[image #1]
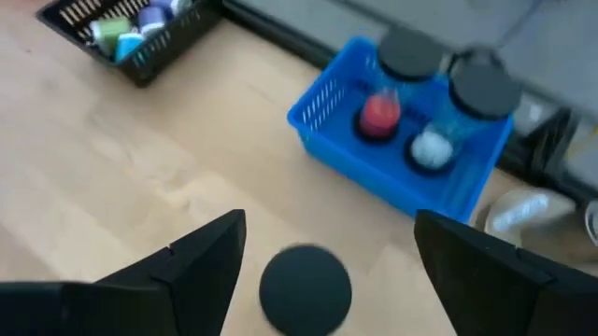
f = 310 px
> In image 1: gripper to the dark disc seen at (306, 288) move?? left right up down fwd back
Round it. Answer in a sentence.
Shift 1 cm left, 5 cm down and 2 cm forward.
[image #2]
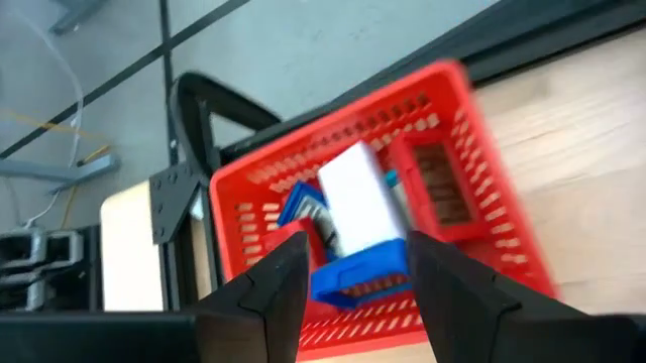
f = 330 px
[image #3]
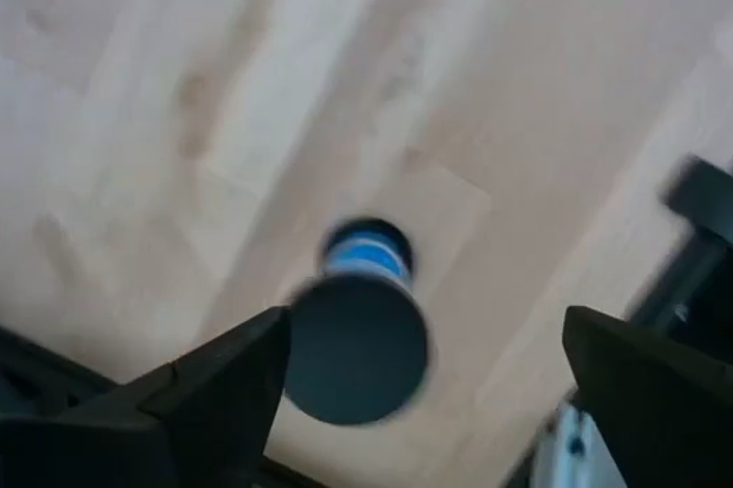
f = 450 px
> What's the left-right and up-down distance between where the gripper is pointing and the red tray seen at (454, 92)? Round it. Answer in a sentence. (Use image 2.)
Go 4 cm right and 5 cm up.
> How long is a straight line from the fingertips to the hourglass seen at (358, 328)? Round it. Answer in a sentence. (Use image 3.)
I'd put it at 2 cm.
